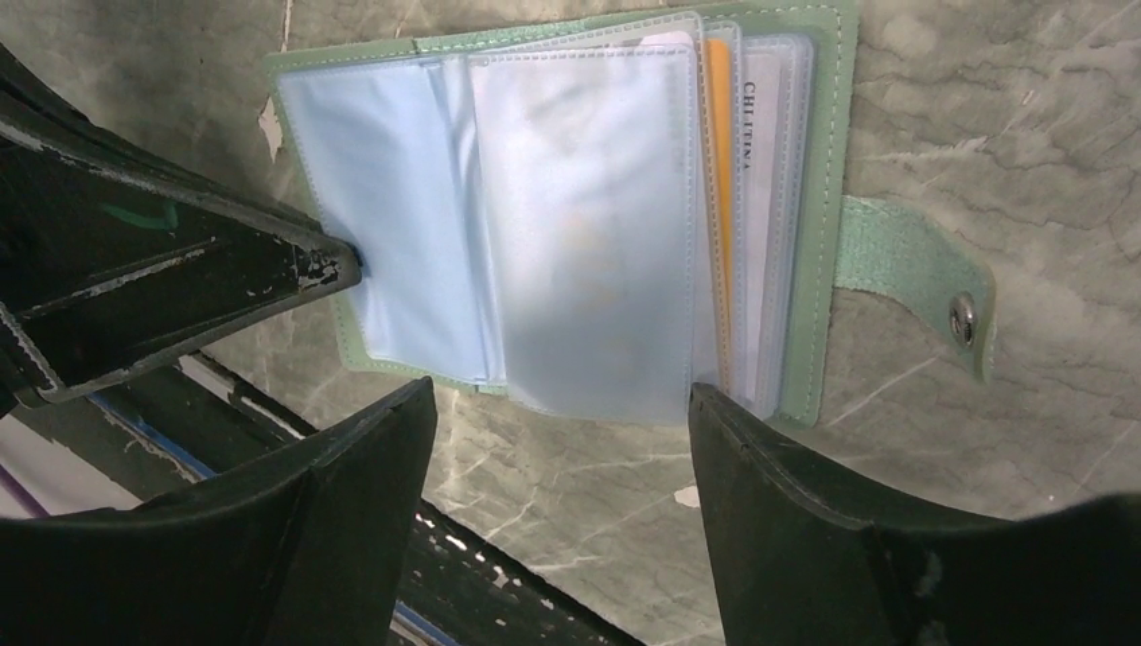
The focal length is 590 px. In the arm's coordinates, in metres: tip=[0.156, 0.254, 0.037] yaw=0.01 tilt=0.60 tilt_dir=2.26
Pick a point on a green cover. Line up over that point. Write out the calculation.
Green cover: at (818, 241)
Going straight down, the gripper lands at: (581, 368)
Gap right in the image ≈ 0.054 m
Gap up in the image ≈ 0.039 m
Image right, in the arm's axes = (cos(yaw), sin(yaw)) = (cos(0.01), sin(0.01)) = (1.000, 0.010)
Image up, in the arm's axes = (-sin(yaw), cos(yaw)) = (-0.010, 1.000)
Move = gap right × image right + gap up × image up = 0.054 × (1.000, 0.010) + 0.039 × (-0.010, 1.000) = (0.054, 0.040) m
Goal = tip + move = (0.156, 0.254) + (0.054, 0.040) = (0.210, 0.294) m
Distance to move = √(0.054² + 0.040²) = 0.067 m
Lined up before moving (within 0.02 m)? 0.067 ≥ 0.02, so no
